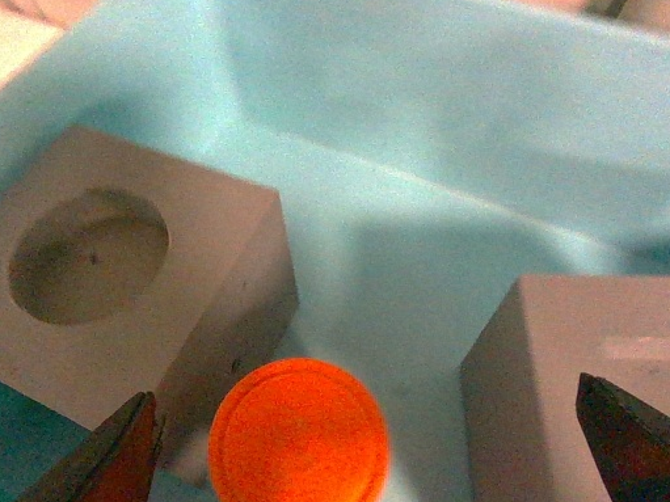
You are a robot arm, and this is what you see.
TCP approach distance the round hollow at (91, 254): 81 mm
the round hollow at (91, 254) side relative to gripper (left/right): left
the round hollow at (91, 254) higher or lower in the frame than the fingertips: higher
